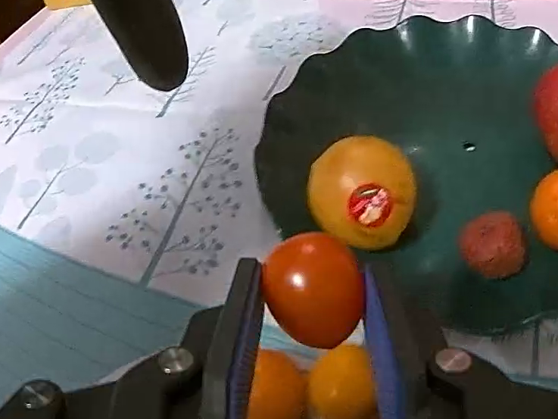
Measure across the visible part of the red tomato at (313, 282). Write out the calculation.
Real size: about 3.0 cm
Edges: (313, 232), (313, 347)
Apparent size = 347 - 232 = 115 px
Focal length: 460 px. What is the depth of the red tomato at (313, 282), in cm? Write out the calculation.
Depth = focal length * real size / apparent size = 460 * 3.0 / 115 = 12.0 cm
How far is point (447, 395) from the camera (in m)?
0.069
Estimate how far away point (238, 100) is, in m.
0.347
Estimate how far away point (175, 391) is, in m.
0.068
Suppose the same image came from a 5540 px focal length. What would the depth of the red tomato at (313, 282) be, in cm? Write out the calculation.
Depth = focal length * real size / apparent size = 5540 * 3.0 / 115 = 144.5 cm
